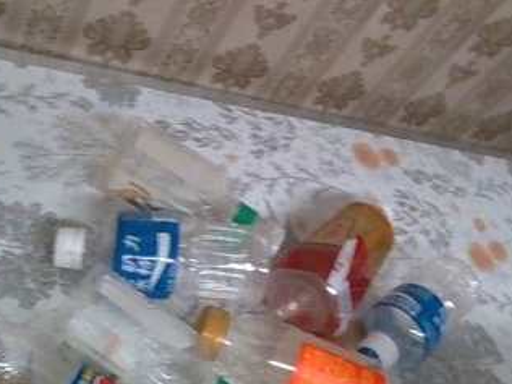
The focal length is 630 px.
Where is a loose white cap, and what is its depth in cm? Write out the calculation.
Pixel: (68, 247)
Edge pixels: (69, 227), (69, 269)
Size in the image = 269 - 227 = 42 px
Actual size ≈ 3.1 cm
Distance = focal length · actual size / size in the image = 630 · 3.1 / 42 = 46.5 cm
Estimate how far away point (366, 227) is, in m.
0.573
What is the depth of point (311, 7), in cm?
64.9
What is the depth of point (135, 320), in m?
0.423
